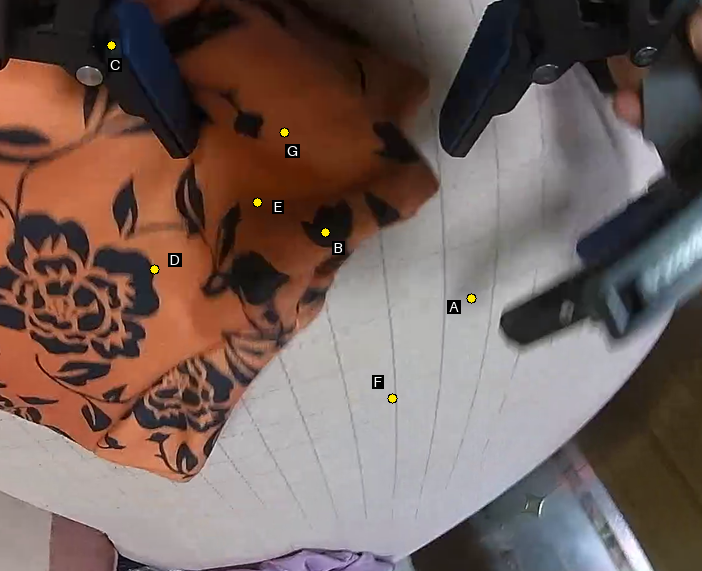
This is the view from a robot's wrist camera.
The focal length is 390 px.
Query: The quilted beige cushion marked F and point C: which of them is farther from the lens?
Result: The quilted beige cushion marked F
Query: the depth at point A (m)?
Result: 0.187 metres
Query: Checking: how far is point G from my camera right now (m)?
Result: 0.104 metres
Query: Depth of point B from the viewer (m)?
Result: 0.117 metres
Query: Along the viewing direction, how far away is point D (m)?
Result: 0.117 metres
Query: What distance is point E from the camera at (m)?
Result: 0.114 metres
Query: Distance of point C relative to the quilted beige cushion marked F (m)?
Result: 0.211 metres
